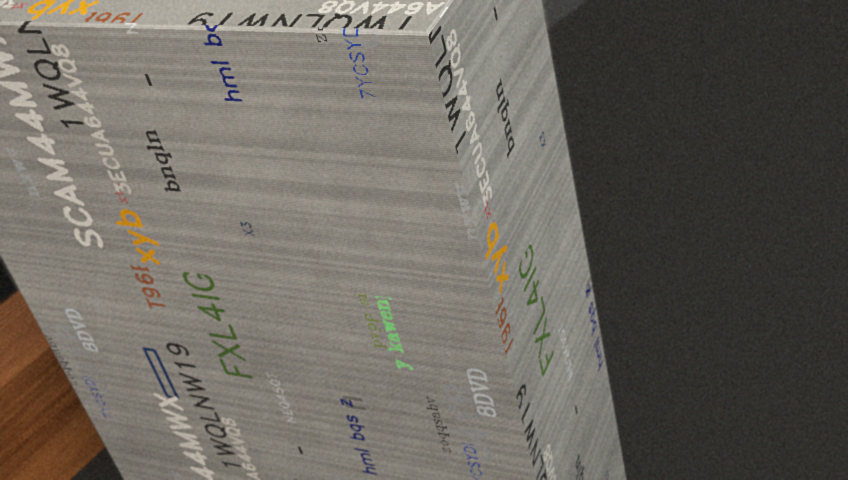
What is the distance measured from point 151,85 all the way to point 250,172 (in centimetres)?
3.0

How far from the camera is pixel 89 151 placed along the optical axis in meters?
0.32

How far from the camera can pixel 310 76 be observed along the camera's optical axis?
0.883 feet

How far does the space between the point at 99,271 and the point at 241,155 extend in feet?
0.25

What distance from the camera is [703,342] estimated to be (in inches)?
18.33

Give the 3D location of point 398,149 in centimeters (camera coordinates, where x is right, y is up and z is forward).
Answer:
(-0.6, 2.0, 27.3)

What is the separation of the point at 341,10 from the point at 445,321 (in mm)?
82

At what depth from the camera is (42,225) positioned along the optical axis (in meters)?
0.34

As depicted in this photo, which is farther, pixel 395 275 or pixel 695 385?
pixel 695 385

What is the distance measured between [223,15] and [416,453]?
0.14 meters

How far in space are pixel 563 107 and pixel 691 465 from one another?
0.23 metres

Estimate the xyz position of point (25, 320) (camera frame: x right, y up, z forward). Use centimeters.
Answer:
(-15.0, -3.0, 47.4)

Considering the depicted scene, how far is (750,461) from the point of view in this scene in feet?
1.38

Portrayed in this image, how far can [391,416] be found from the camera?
1.112 feet

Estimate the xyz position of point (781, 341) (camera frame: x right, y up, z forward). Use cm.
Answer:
(13.0, -3.7, 45.8)

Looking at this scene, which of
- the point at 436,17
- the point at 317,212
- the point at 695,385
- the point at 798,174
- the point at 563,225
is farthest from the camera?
the point at 798,174

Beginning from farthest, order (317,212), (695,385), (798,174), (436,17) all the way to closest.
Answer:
(798,174) > (695,385) > (317,212) > (436,17)

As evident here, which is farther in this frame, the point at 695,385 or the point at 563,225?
the point at 695,385

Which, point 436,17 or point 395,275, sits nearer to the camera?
point 436,17

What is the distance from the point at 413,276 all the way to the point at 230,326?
0.07 m

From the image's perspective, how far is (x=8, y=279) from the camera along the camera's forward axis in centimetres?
177.6

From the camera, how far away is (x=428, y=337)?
31.1cm

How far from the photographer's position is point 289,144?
0.936 feet
